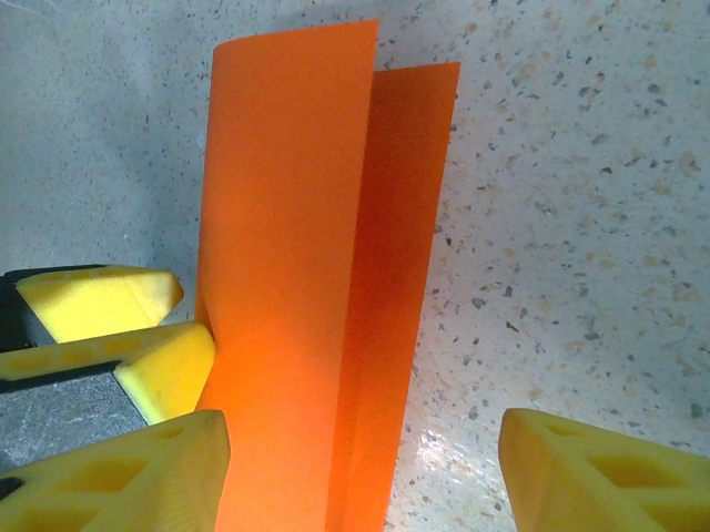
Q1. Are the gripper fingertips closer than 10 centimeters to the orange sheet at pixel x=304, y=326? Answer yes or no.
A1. Yes.

